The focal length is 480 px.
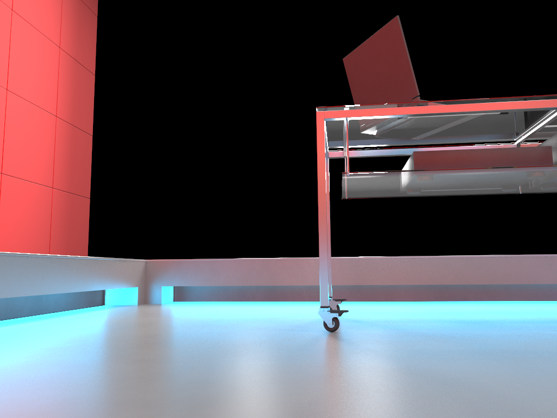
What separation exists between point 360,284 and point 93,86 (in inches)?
105

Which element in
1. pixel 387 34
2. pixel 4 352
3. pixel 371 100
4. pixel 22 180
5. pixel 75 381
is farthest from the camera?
pixel 22 180

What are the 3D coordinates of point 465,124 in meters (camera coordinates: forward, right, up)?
(1.70, 0.66, 0.30)

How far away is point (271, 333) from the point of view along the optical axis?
4.63 ft

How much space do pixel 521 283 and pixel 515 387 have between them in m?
2.00

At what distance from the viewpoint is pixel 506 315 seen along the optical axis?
1.86m

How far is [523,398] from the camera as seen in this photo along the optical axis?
2.22ft

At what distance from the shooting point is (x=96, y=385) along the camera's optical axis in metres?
0.78

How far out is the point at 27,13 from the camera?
304 centimetres

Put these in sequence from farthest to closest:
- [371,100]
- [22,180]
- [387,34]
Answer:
[22,180], [371,100], [387,34]

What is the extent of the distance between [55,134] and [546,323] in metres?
3.09

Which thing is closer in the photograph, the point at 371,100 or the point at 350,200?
the point at 371,100

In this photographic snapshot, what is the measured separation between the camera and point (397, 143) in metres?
1.94

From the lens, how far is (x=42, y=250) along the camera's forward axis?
123 inches

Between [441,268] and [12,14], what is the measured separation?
2900 millimetres

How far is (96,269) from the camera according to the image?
2221 mm

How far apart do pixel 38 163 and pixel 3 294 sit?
173cm

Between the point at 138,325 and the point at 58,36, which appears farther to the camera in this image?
the point at 58,36

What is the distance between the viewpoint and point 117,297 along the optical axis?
268 centimetres

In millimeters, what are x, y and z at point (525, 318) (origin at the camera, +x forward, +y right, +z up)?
(1755, 899, -399)

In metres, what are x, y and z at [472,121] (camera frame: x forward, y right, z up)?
(1.66, 0.67, 0.30)

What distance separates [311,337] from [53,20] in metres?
3.06

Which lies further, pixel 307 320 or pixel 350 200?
pixel 350 200
